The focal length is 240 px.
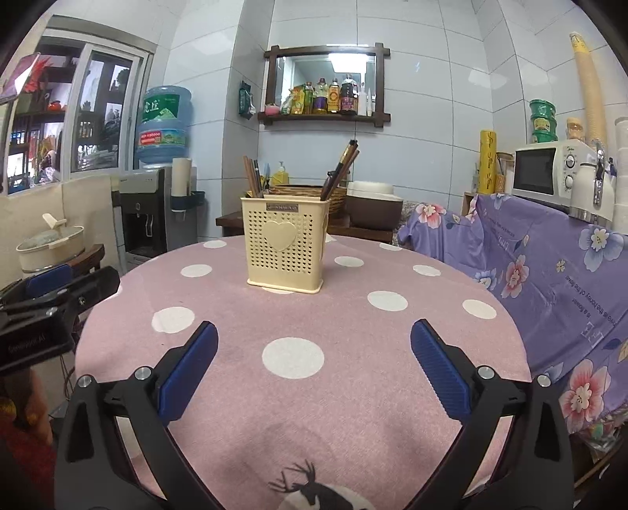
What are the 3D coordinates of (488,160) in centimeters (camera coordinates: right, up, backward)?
(90.2, 48.3, -94.5)

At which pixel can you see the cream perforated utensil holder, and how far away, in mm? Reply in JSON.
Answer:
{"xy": [285, 251], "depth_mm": 393}

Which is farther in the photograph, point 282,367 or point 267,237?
point 267,237

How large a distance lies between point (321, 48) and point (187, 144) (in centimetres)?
97.3

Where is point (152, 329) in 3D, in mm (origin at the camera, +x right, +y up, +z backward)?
(-222, -105, -266)

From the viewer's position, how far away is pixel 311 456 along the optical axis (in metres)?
0.137

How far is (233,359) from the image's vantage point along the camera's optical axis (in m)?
0.242

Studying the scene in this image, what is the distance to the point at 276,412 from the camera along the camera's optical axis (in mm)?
180

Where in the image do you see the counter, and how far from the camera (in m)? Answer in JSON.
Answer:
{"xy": [353, 424], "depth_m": 0.170}

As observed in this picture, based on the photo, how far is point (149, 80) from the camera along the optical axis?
2.802 feet

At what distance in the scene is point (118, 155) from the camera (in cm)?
86.3

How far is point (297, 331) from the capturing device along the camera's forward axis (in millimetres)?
302

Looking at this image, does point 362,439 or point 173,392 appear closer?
point 173,392

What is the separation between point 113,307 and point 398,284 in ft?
1.731

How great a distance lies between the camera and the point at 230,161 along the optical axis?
1119 mm

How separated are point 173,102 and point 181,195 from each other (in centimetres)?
45.8

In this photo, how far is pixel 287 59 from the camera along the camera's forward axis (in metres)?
1.177

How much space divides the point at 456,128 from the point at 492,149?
29.3 centimetres

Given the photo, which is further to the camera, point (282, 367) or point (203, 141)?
point (203, 141)
